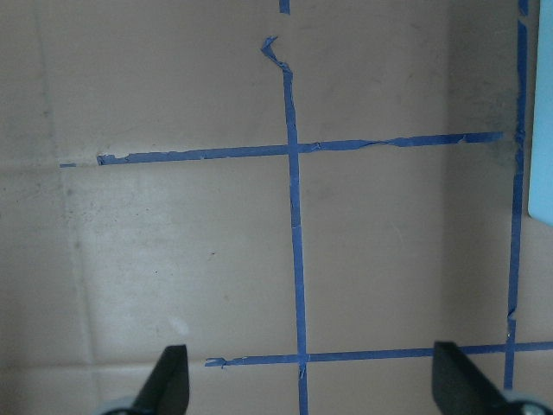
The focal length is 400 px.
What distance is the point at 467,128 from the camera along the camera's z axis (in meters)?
0.418

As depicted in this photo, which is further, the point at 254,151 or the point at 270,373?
the point at 270,373

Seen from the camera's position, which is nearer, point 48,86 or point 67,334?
point 48,86

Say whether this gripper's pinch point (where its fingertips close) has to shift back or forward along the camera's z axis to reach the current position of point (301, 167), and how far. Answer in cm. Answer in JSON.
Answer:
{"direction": "forward", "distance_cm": 26.7}

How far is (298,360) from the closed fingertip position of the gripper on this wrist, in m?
0.331

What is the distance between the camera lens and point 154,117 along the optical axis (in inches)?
16.50

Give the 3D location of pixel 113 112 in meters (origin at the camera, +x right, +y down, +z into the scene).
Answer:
(-0.176, -0.096, 0.419)

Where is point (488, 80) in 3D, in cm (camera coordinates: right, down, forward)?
(21.3, -12.7, 40.9)

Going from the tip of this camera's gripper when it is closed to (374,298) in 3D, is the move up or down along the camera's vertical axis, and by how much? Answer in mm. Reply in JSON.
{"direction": "down", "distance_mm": 46}

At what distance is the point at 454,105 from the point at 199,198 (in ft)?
0.938

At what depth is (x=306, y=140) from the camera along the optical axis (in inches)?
16.61

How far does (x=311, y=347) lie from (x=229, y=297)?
112mm

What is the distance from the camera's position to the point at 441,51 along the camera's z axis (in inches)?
15.92

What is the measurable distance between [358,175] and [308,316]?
170 mm

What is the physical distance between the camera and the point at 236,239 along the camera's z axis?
0.442m

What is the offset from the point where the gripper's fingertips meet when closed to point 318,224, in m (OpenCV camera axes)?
(0.029, -0.039, 0.278)

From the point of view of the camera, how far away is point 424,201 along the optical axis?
0.432m

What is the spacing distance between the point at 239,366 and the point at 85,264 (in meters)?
0.212

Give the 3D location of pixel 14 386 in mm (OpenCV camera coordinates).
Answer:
(-323, 220, 478)

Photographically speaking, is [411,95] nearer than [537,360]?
Yes

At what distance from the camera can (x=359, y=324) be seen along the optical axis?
1.502 ft

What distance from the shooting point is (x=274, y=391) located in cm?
47.4

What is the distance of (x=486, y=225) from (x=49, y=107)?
48.5 cm

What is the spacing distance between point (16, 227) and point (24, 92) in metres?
0.147

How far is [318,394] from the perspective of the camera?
47.4 cm
